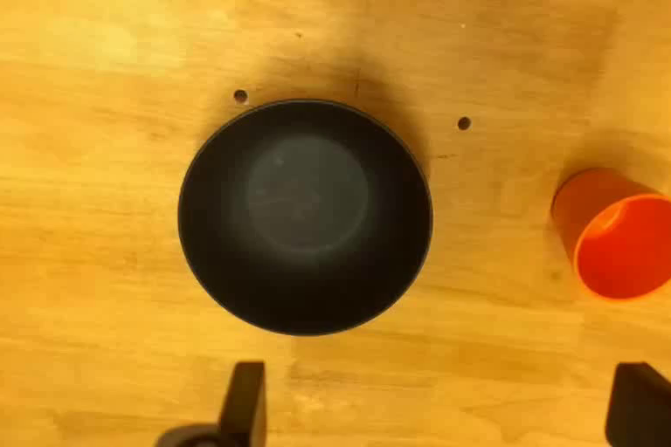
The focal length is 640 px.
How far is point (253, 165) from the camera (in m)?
0.475
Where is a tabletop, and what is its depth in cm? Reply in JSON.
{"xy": [21, 350], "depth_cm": 57.9}
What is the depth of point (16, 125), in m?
0.473
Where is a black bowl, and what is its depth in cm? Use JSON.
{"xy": [305, 219], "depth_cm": 50.0}
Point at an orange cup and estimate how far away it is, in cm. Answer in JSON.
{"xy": [632, 250], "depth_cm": 47.3}
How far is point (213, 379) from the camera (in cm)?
59.2
